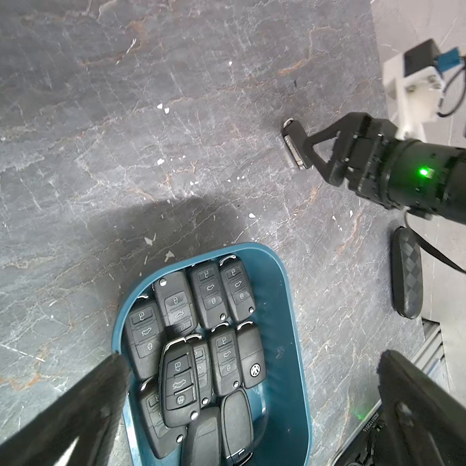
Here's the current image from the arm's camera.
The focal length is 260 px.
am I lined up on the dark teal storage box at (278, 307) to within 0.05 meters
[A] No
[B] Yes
[A]

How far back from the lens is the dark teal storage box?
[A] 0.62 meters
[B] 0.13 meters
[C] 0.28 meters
[C]

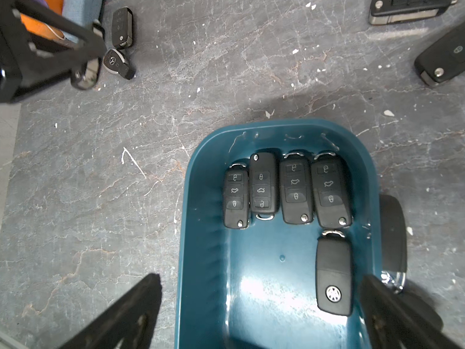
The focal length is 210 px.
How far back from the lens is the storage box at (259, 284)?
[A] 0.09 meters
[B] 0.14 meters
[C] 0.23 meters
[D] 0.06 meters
[C]

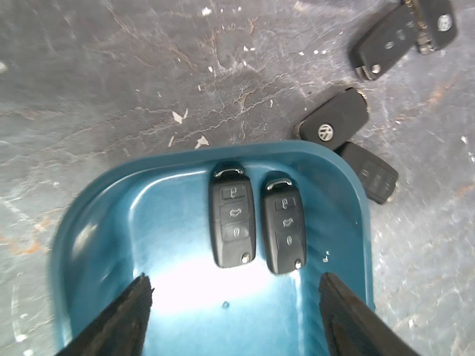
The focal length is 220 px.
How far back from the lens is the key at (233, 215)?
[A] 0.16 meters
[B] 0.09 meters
[A]

